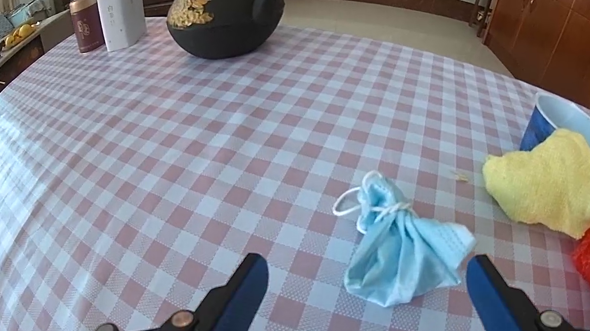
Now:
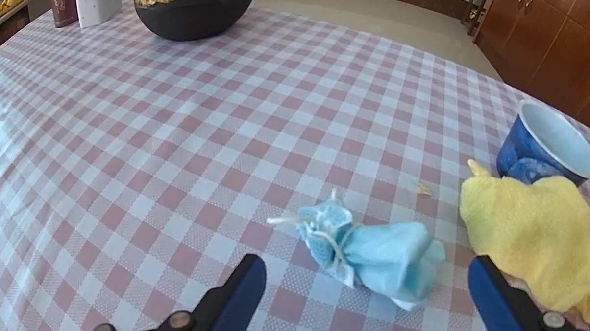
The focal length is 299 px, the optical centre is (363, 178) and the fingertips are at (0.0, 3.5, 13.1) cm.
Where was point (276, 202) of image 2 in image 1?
[336, 194]
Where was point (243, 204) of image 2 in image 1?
[306, 197]
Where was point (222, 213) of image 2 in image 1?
[287, 206]
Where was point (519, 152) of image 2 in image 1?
[539, 138]
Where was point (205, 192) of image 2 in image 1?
[269, 189]
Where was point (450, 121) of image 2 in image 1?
[475, 117]
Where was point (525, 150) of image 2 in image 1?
[544, 136]
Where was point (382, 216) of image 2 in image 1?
[429, 200]
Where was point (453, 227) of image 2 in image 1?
[489, 206]
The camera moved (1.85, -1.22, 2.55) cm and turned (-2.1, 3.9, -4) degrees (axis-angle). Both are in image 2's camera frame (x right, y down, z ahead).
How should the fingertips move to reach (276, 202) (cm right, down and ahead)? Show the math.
Match in image 1: (336, 194)
Lens distortion: small
With the camera's turn undone = (336, 194) rotated by (2.1, -3.9, 4) degrees = (315, 180)
Parallax in x = 315 − 276 = 39 px
Pixels from centre = 315 − 363 = -48 px
Depth = (focal length × move right − pixels from centre × move ahead) ÷ parallax = (299 × 1.85 − (-48) × 2.55) ÷ 39 = (553.15 − (-122.4)) ÷ 39 = 675.55 ÷ 39 = 17.3 cm
Right of the camera ≈ -5.2 cm
Down from the camera ≈ 1.4 cm
Offset = (right, down, depth) − fingertips = (-5.2, 1.4, 17.3) − (0.0, 3.5, 13.1) = (-5.2, -2.1, 4.2) cm
Would the fingertips close on that exact spot? no
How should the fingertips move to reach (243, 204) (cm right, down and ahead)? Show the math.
Match in image 1: (306, 197)
Lens distortion: too large to triangulate
Estimated depth ≈ 15.9 cm
Right of the camera ≈ -6.7 cm
Down from the camera ≈ 1.4 cm
Offset = (right, down, depth) − fingertips = (-6.7, 1.4, 15.9) − (0.0, 3.5, 13.1) = (-6.7, -2.1, 2.8) cm
Would the fingertips close on that exact spot? no
